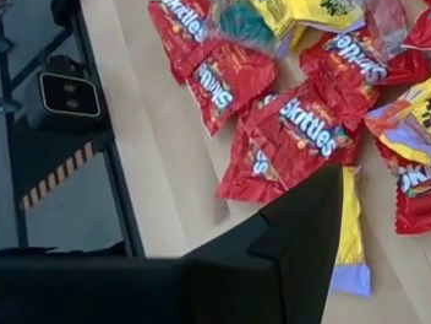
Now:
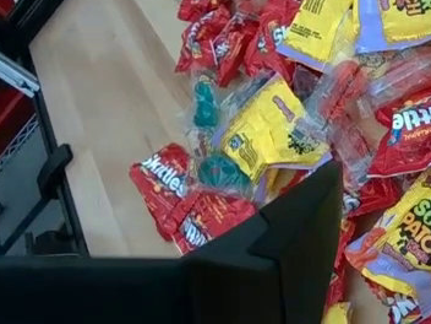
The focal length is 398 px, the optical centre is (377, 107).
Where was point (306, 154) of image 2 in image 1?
[338, 16]
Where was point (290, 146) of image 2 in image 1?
[323, 5]
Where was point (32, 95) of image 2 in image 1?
out of view
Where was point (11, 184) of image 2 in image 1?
[23, 21]
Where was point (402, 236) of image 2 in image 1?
[428, 109]
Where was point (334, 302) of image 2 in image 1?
[344, 164]
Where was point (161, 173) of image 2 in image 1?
[180, 14]
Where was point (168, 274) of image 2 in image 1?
on the gripper
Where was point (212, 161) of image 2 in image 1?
[236, 10]
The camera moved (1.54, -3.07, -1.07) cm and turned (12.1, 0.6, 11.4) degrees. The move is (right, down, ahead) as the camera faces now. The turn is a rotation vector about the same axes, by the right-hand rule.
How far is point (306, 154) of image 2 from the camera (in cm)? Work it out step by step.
Same point in image 1: (338, 16)
Lens distortion: small
Without the rotation = (338, 16) rotated by (-12.1, -0.6, -11.4) degrees = (326, 111)
Parallax in y = 111 - 154 = -43 px
Pixels from centre = 111 - 107 = 4 px
Depth = (focal length * move down - pixels from centre * move ahead) / parallax = (398 * (-3.07) - 4 * (-1.07)) / (-43) = (-1221.86 - (-4.28)) / (-43) = -1217.58 / (-43) = 28.3 cm
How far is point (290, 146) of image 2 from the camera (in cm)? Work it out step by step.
Same point in image 1: (323, 5)
Lens distortion: small
Without the rotation = (323, 5) rotated by (-12.1, -0.6, -11.4) degrees = (310, 103)
Parallax in y = 103 - 146 = -43 px
Pixels from centre = 103 - 107 = -4 px
Depth = (focal length * move down - pixels from centre * move ahead) / parallax = (398 * (-3.07) - (-4) * (-1.07)) / (-43) = (-1221.86 - 4.28) / (-43) = -1226.14 / (-43) = 28.5 cm
